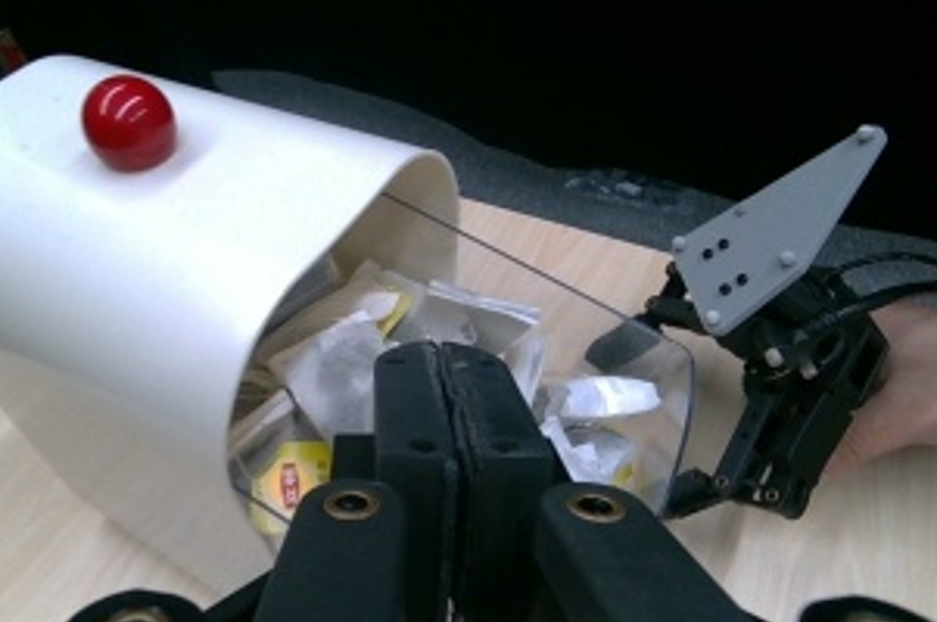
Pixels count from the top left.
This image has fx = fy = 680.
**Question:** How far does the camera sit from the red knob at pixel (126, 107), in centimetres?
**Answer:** 18.5cm.

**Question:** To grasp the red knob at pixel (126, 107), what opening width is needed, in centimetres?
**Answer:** 2.3cm.

